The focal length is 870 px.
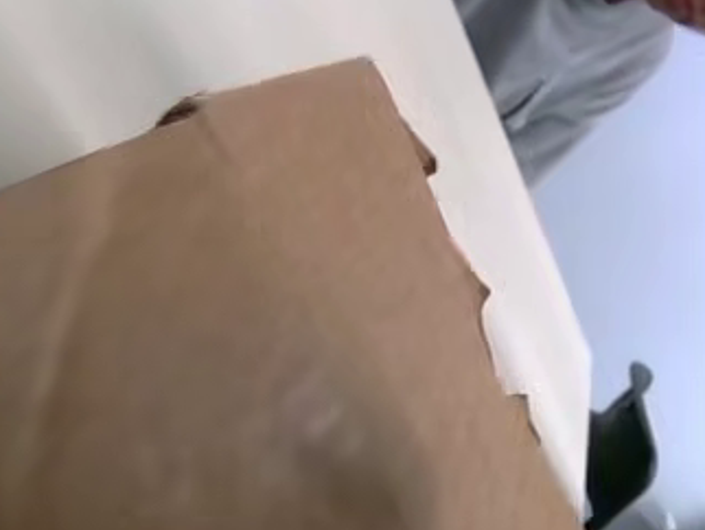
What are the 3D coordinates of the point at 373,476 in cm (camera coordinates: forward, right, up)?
(9.8, 0.2, -2.4)

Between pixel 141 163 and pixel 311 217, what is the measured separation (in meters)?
0.03

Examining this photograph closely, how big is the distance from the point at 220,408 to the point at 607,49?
0.90 meters

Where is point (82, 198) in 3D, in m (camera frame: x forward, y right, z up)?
(0.078, -0.024, 0.006)

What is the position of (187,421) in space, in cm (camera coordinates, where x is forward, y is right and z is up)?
(8.0, -1.5, -1.5)

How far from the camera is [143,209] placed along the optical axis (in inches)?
3.25

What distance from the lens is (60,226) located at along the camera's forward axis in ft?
0.25

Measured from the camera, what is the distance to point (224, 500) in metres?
0.08

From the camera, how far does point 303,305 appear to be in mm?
100

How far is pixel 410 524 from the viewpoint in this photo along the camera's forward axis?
0.10m

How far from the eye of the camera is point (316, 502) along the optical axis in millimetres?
88

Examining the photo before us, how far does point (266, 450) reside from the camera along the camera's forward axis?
8.6 centimetres

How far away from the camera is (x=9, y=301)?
0.229ft

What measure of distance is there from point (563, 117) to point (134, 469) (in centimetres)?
93.1

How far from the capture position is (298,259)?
102mm
